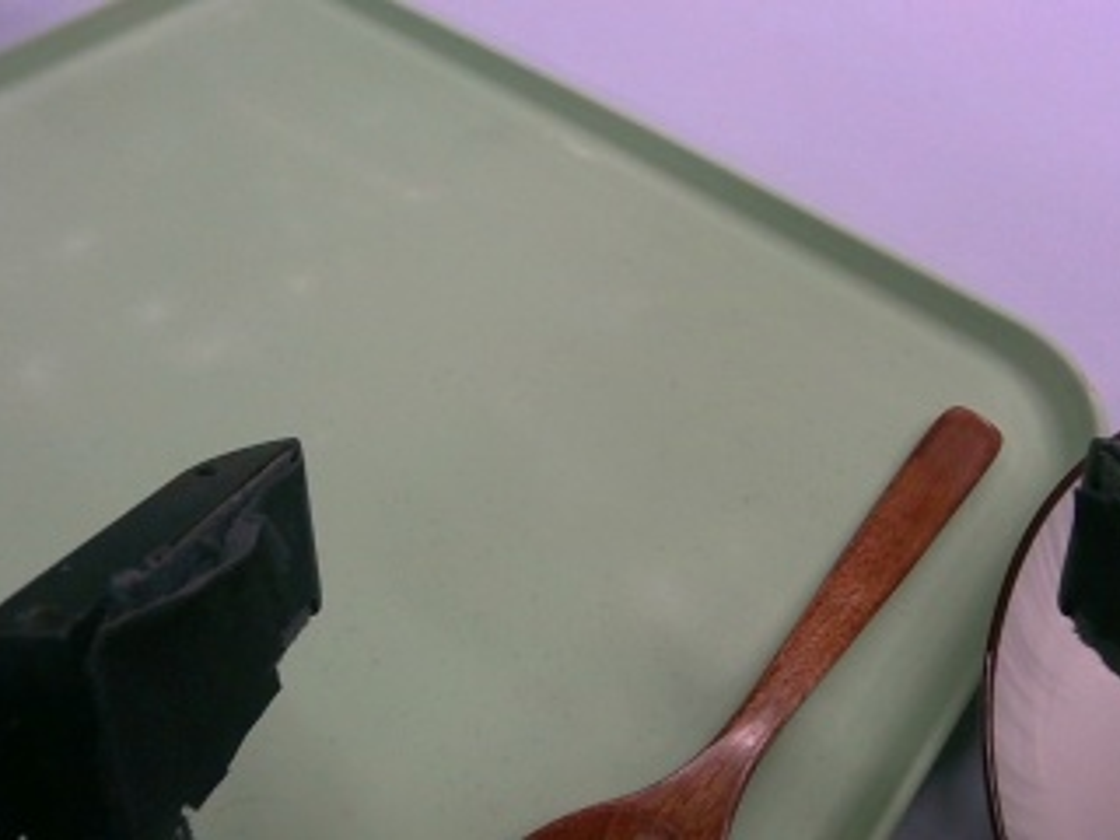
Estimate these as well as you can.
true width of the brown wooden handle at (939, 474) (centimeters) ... 1.2
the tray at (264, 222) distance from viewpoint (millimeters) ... 241
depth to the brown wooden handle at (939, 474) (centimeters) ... 18.0
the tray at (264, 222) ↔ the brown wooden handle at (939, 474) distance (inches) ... 8.4
